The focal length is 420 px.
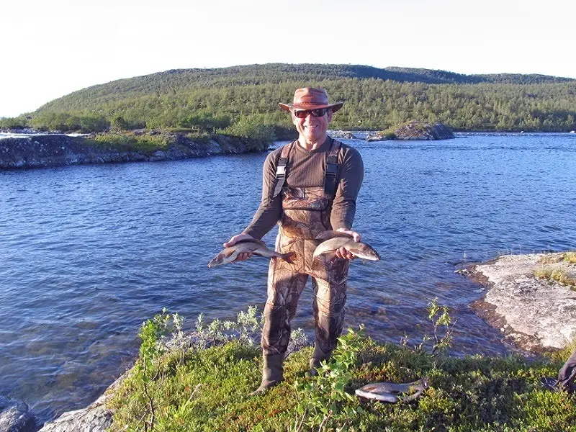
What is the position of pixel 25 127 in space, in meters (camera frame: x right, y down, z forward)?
(-43.06, -14.47, 69.38)

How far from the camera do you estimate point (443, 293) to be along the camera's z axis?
43.3 feet

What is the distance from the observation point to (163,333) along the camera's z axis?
16.6 ft

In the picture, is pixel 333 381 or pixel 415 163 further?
pixel 415 163

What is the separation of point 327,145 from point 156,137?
53534mm

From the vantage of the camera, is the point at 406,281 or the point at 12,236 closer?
the point at 406,281

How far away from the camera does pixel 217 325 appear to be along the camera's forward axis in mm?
8273

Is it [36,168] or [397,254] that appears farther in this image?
[36,168]

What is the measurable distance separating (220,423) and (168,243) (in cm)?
1384

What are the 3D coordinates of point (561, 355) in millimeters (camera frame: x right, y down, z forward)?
(5548, 2821, 8562)

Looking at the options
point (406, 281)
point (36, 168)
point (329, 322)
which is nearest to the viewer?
point (329, 322)

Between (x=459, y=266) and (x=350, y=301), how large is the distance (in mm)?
5666

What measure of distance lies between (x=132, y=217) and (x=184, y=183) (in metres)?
11.6

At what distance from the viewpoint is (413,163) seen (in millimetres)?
48594

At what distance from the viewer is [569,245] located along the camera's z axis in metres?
18.4

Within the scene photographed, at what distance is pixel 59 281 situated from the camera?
13664 mm

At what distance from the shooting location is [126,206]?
2545 cm

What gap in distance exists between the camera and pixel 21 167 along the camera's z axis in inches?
1580

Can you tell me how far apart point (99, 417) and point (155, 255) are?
1114cm

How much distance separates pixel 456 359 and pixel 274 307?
10.5 feet

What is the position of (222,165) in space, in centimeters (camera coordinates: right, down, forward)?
(-733, -571, 4756)

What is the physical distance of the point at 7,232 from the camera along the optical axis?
63.0ft

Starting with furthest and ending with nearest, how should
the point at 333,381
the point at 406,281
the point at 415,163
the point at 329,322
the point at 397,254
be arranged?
the point at 415,163 > the point at 397,254 > the point at 406,281 > the point at 329,322 > the point at 333,381
